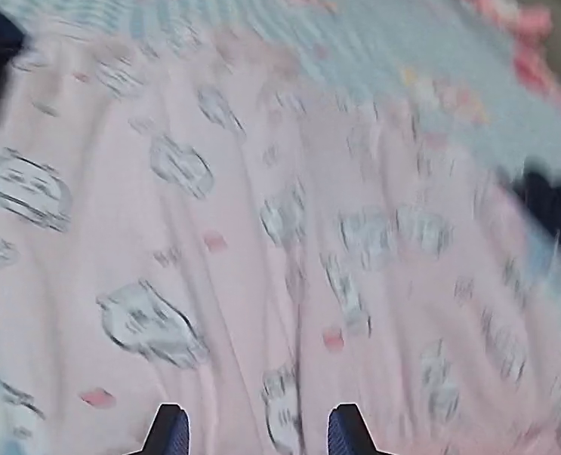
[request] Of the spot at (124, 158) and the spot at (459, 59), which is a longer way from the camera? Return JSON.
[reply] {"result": "spot at (459, 59)"}
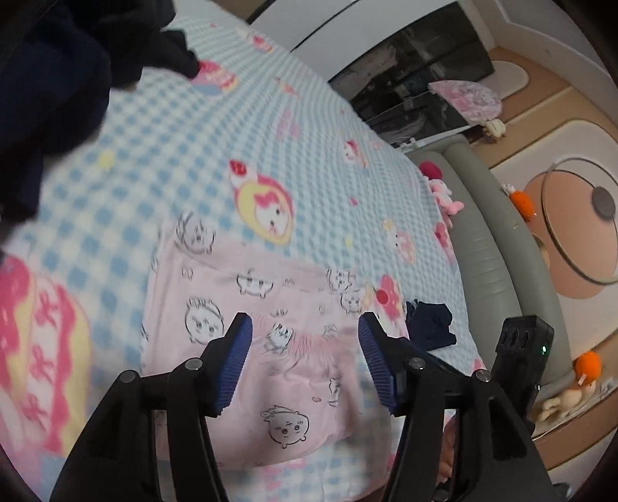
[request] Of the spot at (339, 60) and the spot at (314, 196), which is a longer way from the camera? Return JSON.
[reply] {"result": "spot at (339, 60)"}
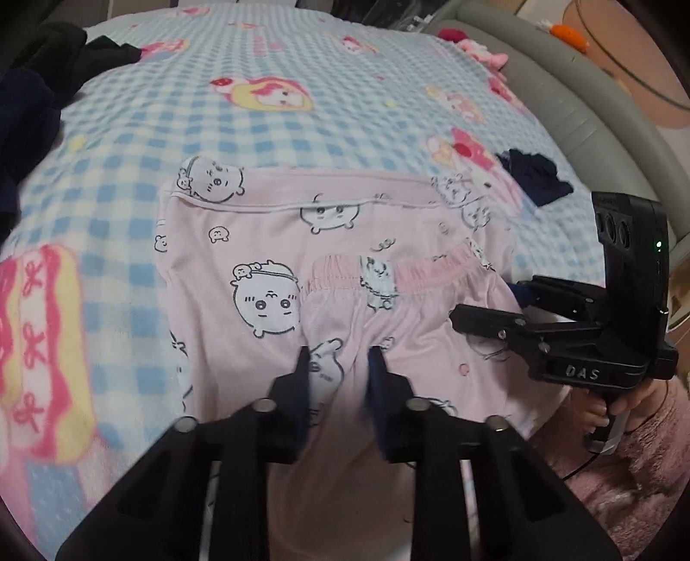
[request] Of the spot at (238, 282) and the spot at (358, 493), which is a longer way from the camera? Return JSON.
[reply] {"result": "spot at (238, 282)"}
